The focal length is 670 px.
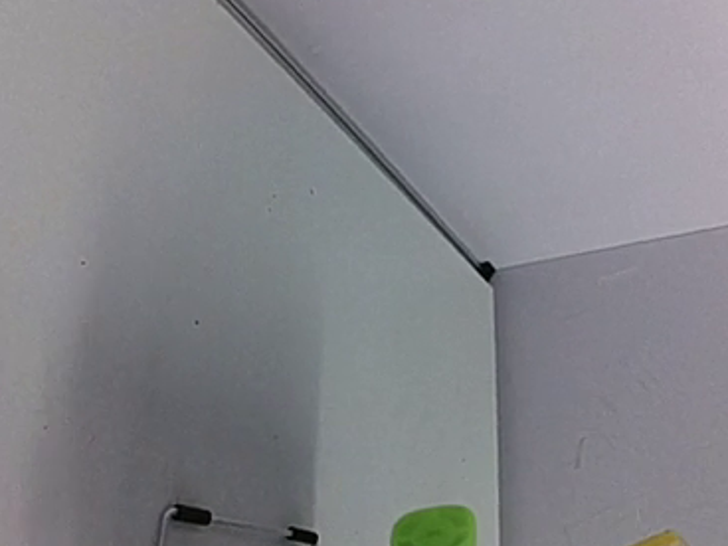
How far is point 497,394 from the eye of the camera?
97.2 centimetres

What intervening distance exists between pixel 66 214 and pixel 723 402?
80.8 cm

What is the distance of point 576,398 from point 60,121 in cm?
77.2

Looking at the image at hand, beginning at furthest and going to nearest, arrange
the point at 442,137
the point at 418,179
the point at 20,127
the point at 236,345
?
1. the point at 418,179
2. the point at 442,137
3. the point at 236,345
4. the point at 20,127

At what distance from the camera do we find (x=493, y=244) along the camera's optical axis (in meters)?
0.995

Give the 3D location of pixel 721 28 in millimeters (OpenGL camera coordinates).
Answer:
(349, 249, -575)

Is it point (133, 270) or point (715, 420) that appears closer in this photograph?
point (133, 270)

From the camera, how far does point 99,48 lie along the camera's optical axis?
0.413 meters

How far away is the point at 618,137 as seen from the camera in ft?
2.458

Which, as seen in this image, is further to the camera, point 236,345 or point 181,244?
point 236,345

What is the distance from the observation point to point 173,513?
38.7 centimetres

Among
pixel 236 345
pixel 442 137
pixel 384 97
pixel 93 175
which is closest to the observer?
pixel 93 175

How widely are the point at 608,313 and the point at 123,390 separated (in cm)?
75.2

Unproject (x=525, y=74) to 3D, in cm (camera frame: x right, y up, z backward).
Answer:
(16.6, 21.0, -67.3)

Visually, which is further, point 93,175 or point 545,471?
point 545,471

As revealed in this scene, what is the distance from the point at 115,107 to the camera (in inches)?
16.54

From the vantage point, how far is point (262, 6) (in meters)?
0.609

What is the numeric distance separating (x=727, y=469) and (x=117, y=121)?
2.628 feet

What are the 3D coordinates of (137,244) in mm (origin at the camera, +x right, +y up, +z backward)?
(-146, 19, -418)

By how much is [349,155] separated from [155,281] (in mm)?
318

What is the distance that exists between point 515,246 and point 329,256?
0.460 m

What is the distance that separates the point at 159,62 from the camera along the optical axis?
0.463 meters

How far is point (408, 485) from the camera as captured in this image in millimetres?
663
